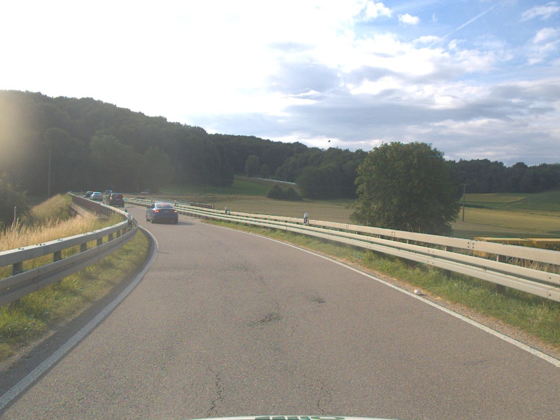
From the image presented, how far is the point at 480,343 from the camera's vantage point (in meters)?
6.25

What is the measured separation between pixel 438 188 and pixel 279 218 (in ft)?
104

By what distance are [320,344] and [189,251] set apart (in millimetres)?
13426

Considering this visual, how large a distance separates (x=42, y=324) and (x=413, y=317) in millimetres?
4929

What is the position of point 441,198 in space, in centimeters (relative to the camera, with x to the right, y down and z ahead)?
(1520, -104, 5329)

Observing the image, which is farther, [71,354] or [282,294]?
[282,294]

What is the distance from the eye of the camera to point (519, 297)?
8.41 meters

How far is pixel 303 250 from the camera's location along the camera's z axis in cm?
1920

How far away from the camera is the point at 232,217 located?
36.2 meters

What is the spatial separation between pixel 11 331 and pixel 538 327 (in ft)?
20.6

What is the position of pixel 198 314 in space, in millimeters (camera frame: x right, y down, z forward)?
(-1186, 1449, 8179)

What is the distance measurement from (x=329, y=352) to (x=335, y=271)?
24.2 feet

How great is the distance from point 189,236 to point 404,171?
29.9 metres

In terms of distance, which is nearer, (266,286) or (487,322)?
(487,322)

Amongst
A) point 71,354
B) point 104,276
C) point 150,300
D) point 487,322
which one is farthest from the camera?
point 104,276

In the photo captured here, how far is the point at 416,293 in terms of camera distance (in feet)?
32.1

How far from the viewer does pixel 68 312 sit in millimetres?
8146

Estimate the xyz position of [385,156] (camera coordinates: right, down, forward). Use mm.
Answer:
(10103, -4901, 54223)

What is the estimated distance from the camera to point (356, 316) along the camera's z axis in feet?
25.7

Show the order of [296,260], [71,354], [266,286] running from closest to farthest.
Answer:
[71,354] → [266,286] → [296,260]

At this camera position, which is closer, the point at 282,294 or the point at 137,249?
the point at 282,294

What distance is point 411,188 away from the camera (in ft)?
180

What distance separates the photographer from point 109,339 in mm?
6730
